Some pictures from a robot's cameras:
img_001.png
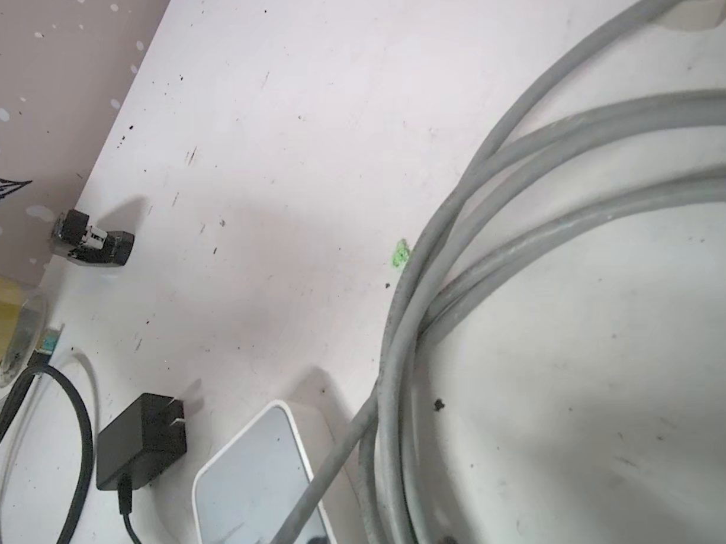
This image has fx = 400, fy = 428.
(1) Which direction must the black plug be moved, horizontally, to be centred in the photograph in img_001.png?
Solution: Right.
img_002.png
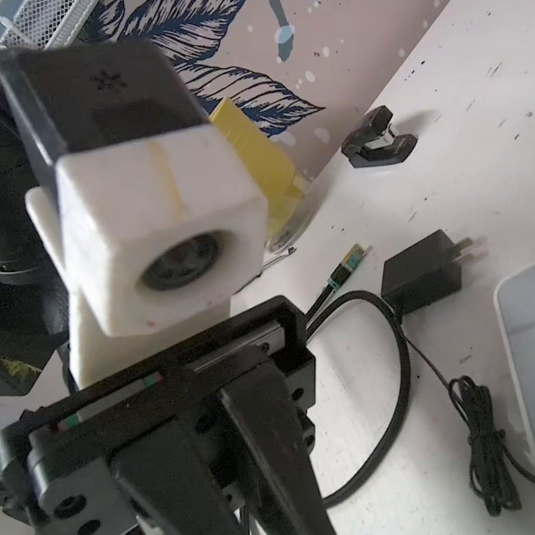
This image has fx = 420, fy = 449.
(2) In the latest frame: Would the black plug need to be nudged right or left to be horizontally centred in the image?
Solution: Left.
